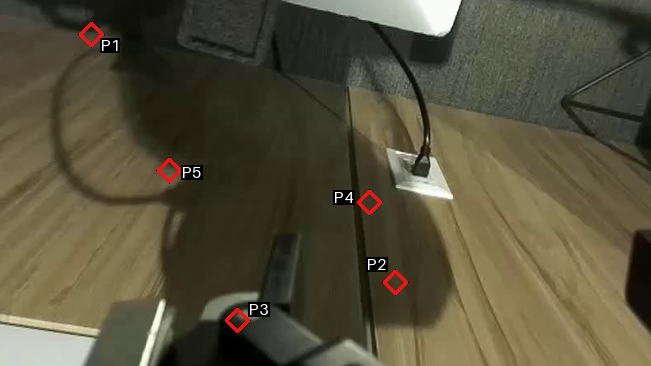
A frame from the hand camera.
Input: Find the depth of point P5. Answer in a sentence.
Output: Along the camera's viewing axis, point P5 is 70.4 cm out.
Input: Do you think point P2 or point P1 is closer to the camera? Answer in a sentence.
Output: From the camera's viewpoint, the closer of point P2 and point P1 is point P2.
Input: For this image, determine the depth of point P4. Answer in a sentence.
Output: The z-distance from the camera to point P4 is 75.0 cm.
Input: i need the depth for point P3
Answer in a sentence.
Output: From the lens, point P3 is about 11.1 cm away.
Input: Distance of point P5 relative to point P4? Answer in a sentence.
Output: The estimated distance from point P5 to point P4 is 24.2 cm.
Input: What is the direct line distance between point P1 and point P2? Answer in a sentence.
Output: The distance from point P1 to point P2 is 82.4 cm.
